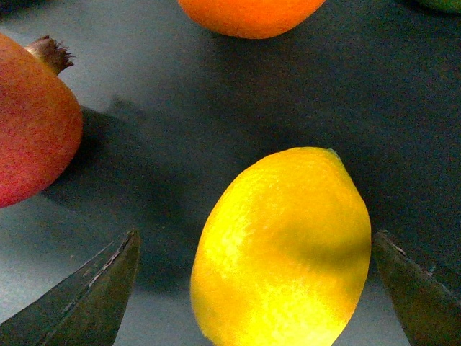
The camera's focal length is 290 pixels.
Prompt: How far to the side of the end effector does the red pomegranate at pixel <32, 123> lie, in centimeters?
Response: 7.3 centimeters left

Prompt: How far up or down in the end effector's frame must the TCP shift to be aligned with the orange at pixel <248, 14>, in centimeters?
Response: 6.9 centimeters up

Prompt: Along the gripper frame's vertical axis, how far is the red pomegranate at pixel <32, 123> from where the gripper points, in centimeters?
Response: 3.8 centimeters up

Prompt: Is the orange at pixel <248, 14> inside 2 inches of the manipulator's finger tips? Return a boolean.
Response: False

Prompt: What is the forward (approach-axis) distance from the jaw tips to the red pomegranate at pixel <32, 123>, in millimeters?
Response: 14 millimeters

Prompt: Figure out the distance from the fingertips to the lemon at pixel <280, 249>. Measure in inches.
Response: 0.8 inches

